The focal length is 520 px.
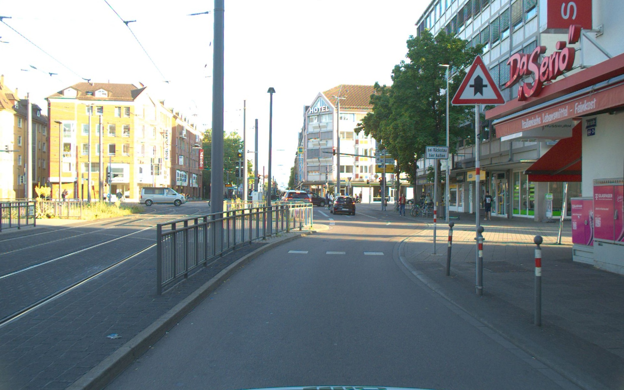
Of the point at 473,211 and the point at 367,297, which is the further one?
the point at 473,211

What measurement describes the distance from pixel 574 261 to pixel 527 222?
17897 mm

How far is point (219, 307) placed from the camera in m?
7.14

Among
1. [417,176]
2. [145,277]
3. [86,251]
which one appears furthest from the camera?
[417,176]

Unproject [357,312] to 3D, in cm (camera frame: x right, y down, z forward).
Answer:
(53, 154, 701)

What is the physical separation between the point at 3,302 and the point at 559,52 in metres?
9.96

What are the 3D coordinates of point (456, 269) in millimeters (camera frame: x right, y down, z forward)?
(2821, 1505, 10633)

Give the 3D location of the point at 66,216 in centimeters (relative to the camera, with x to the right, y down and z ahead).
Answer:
(-1325, 125, 2770)

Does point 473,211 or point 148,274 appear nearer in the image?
point 148,274

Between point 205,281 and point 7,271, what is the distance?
3.98m

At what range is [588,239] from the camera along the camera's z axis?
11.3 m

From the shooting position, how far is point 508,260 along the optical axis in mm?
12048

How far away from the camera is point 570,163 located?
14.9 meters

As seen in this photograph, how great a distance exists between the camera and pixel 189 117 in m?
29.7

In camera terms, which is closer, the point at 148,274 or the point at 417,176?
the point at 148,274

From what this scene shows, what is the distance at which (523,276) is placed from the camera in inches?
381

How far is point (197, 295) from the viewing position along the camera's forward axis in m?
7.39

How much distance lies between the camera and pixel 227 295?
26.4 ft

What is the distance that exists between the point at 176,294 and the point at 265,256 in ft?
17.9

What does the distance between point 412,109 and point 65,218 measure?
2148cm

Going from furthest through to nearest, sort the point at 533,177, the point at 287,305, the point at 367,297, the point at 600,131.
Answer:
the point at 533,177
the point at 600,131
the point at 367,297
the point at 287,305

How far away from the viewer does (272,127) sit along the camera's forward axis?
17043 millimetres

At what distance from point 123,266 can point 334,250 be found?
19.5 ft
